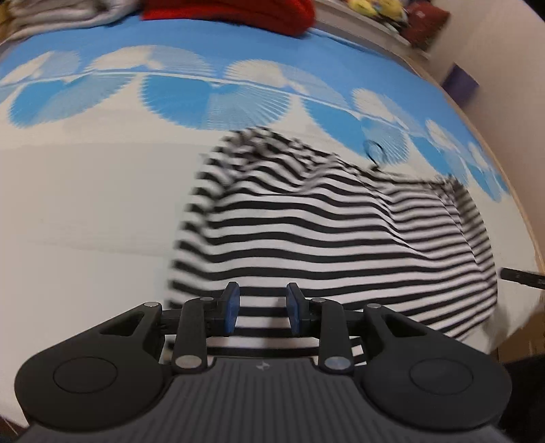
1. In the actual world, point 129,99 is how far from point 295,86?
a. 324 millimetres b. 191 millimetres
a
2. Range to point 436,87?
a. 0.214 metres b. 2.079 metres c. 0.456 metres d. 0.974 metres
d
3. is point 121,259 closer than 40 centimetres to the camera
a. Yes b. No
a
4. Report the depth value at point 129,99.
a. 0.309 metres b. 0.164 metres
a
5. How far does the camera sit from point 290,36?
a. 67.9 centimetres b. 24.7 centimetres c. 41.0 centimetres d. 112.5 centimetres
a
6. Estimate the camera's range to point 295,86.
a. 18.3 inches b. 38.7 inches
a
